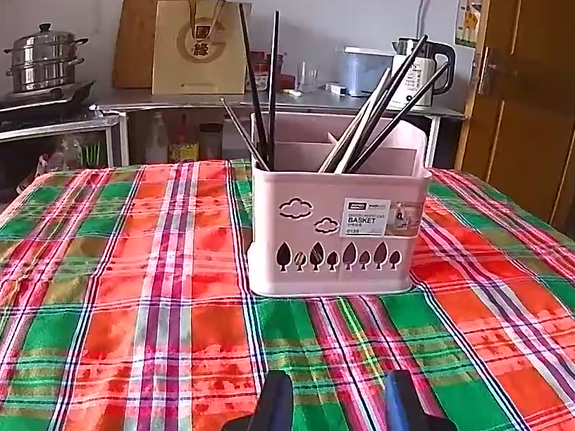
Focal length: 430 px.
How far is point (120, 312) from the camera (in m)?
0.313
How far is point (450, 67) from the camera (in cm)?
128.3
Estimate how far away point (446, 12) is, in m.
1.620
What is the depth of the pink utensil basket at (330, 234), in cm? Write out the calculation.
Real size ~ 13.9 cm
Edge pixels: (253, 202), (421, 213)
Size in pixels = sqrt((421 - 253)**2 + (213 - 202)**2) = 168 px
Distance = focal length * real size / size in pixels = 430 * 13.9 / 168 = 35.6 cm
